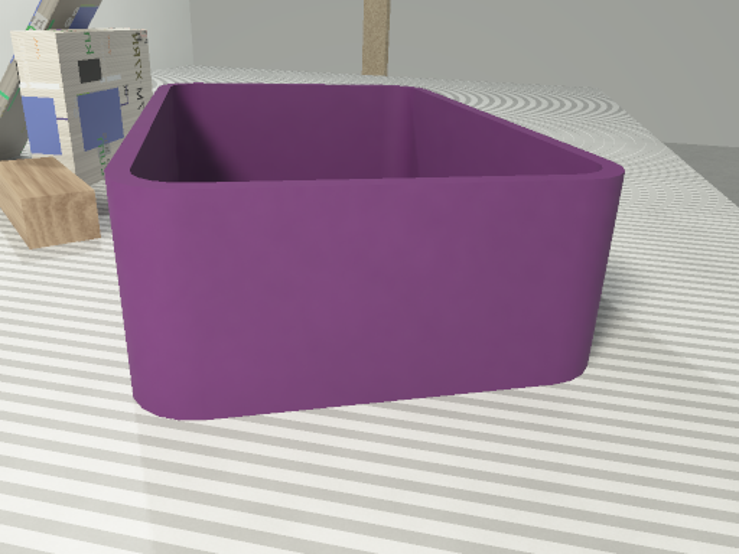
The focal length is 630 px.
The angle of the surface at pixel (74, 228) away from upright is 0°.
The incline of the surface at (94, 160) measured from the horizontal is 90°.
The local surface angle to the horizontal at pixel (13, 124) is 54°.
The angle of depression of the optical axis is 23°.
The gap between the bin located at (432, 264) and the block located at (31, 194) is 1.4 in.
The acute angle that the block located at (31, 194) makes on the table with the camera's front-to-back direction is 38°.
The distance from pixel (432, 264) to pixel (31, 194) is 10.2 in.
